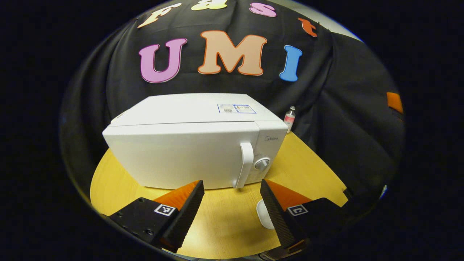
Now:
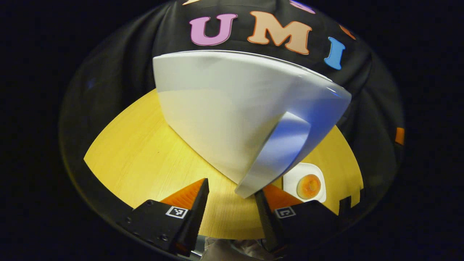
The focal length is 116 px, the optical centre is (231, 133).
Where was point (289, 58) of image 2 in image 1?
[242, 84]
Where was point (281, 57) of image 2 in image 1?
[235, 84]
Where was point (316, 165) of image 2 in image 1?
hidden
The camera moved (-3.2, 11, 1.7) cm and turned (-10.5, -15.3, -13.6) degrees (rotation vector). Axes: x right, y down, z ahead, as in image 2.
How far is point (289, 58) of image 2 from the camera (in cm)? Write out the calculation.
Same point in image 1: (242, 84)
Lens distortion: too large to triangulate
Estimated depth ~ 46.8 cm
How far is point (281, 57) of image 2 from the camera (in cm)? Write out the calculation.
Same point in image 1: (235, 84)
Lens distortion: too large to triangulate
Estimated depth ~ 47.8 cm
